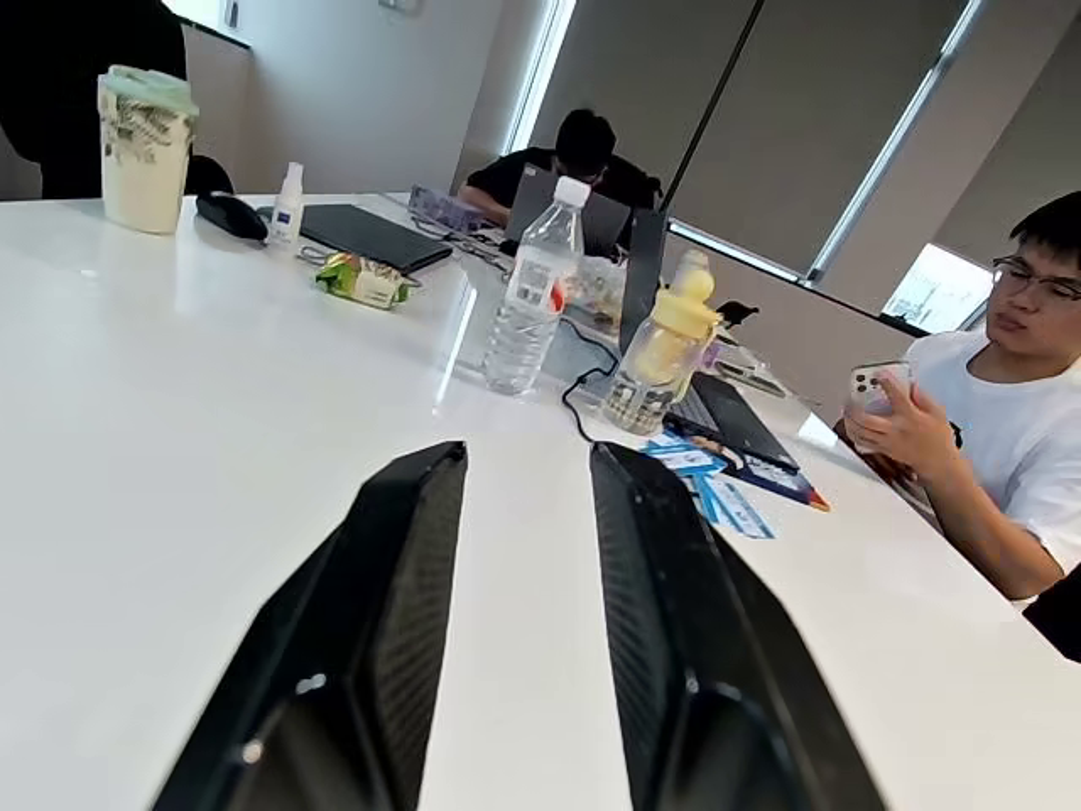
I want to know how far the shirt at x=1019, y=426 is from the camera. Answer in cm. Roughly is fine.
88 cm.
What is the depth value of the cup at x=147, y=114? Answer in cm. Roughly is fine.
52 cm.
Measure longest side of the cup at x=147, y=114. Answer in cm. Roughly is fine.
17 cm.
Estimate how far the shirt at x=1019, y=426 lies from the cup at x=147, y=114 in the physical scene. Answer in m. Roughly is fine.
1.32 m.
